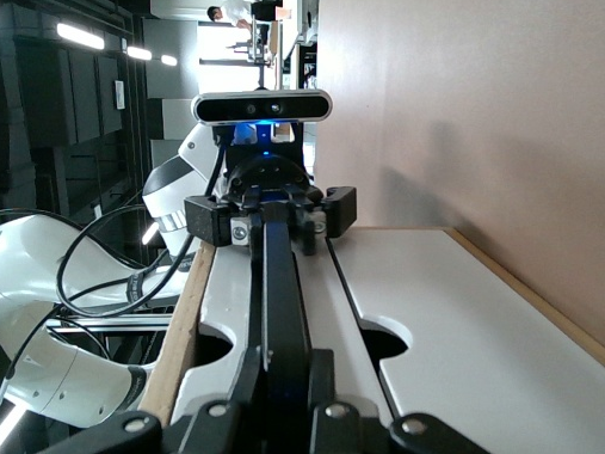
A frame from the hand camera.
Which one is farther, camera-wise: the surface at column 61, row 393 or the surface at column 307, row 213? surface at column 61, row 393
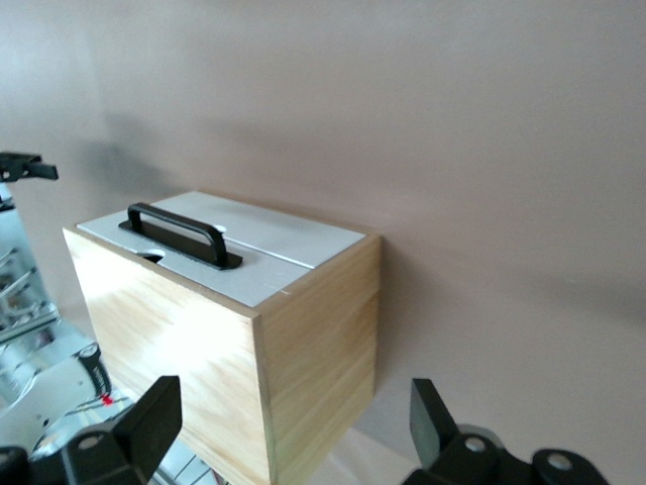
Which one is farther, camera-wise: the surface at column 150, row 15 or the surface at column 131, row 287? surface at column 150, row 15
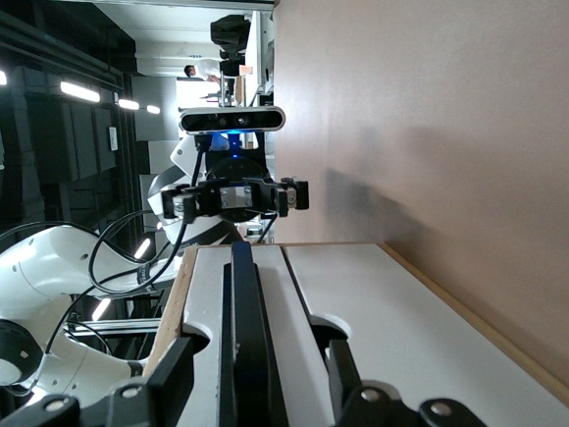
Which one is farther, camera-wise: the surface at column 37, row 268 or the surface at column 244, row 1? surface at column 244, row 1
